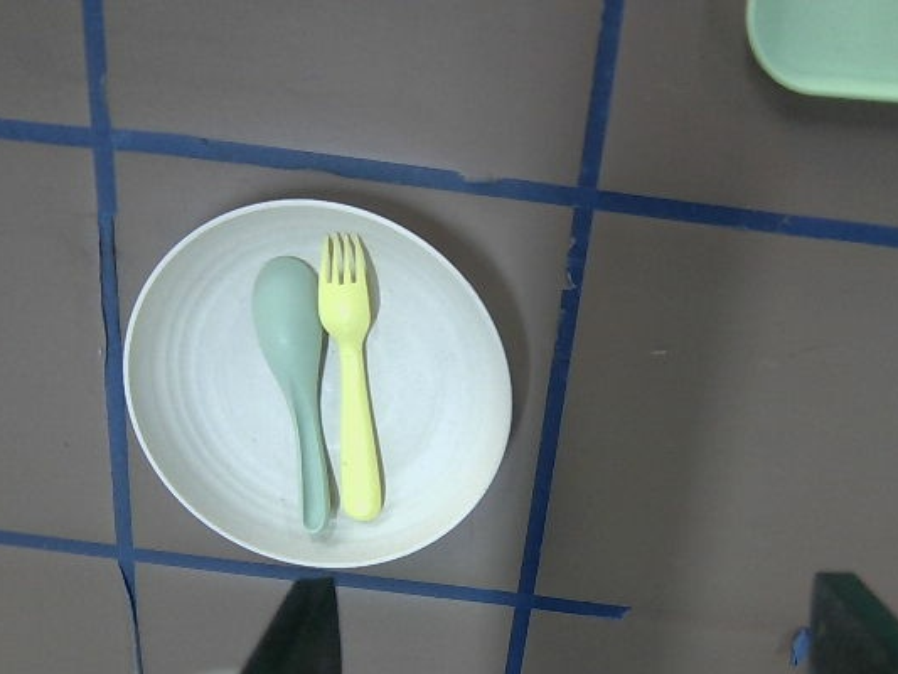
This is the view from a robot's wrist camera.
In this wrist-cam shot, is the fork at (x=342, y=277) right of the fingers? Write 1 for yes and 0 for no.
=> 0
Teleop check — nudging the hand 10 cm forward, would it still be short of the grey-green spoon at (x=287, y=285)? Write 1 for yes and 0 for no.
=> 1
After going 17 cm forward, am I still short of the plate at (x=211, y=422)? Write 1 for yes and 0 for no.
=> 1
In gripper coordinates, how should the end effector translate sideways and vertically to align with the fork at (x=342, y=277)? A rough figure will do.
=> left: 10 cm, up: 5 cm
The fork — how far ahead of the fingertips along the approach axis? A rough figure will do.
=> 25 cm
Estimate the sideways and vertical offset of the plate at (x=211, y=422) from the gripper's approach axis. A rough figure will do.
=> left: 18 cm, down: 3 cm
